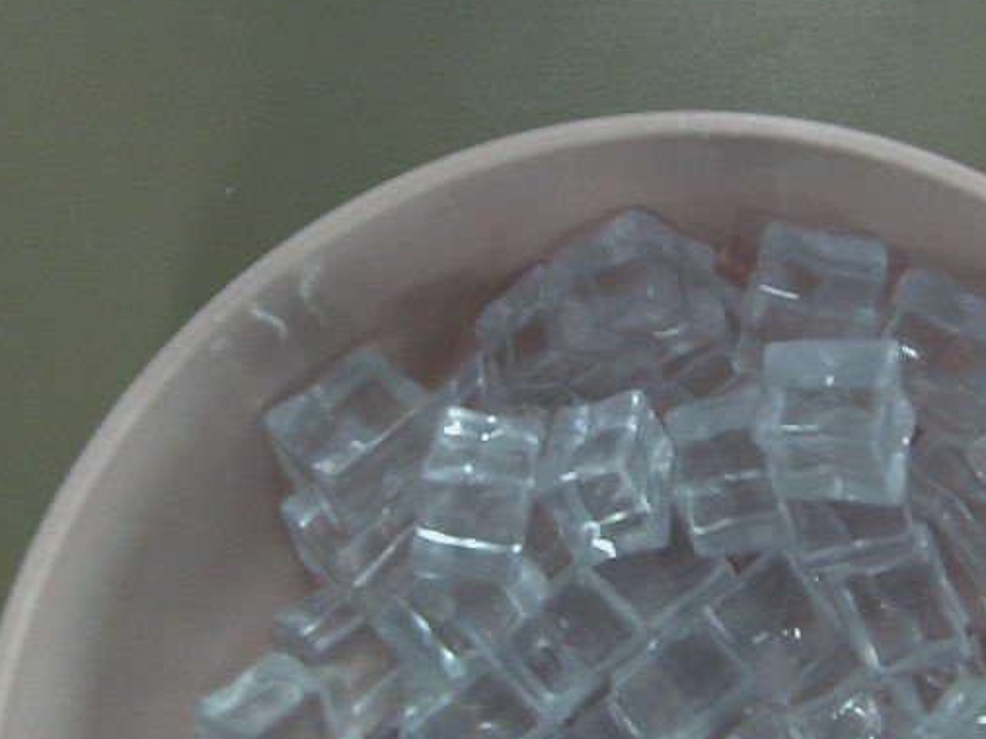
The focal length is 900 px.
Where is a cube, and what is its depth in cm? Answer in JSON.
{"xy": [817, 283], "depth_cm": 15.8}
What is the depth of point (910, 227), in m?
0.145
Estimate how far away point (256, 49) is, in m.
0.231
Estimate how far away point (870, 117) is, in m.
0.237
